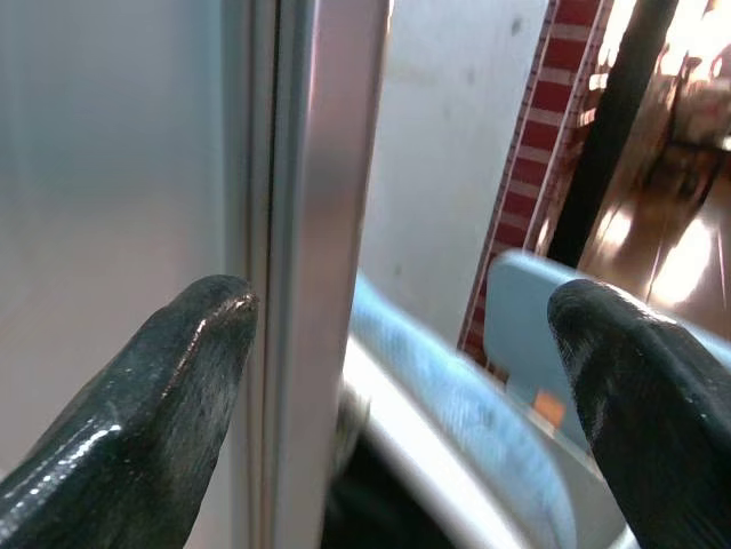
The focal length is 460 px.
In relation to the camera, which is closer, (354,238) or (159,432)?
(159,432)

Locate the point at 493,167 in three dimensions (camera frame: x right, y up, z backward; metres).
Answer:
(0.218, 0.172, -0.755)

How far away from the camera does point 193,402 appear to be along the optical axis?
0.226ft

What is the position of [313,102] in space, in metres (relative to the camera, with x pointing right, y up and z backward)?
(-0.012, 0.041, -0.110)

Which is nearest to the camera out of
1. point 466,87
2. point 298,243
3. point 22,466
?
point 22,466

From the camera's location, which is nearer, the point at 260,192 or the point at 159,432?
the point at 159,432

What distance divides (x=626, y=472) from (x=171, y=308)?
0.080m

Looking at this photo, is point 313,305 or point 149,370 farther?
point 313,305

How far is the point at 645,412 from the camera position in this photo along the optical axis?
0.225 feet

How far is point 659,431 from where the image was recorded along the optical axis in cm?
6.6

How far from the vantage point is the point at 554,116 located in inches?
25.98

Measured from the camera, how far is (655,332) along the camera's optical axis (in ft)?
0.236

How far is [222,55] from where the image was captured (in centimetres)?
11.7

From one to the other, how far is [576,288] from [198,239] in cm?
10.8

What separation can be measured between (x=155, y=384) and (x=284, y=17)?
0.087m

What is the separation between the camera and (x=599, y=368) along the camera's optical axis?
0.267 feet

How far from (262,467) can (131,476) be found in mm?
129

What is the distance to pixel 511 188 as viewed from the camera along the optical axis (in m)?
0.735

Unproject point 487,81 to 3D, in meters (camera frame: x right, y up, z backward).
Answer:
(0.196, 0.298, -0.714)

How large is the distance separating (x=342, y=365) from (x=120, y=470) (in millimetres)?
107

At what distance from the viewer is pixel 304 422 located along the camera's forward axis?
0.160 m

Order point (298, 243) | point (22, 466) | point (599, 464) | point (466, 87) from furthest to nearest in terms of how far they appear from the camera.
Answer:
point (466, 87) → point (298, 243) → point (599, 464) → point (22, 466)

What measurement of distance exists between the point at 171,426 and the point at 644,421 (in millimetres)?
69
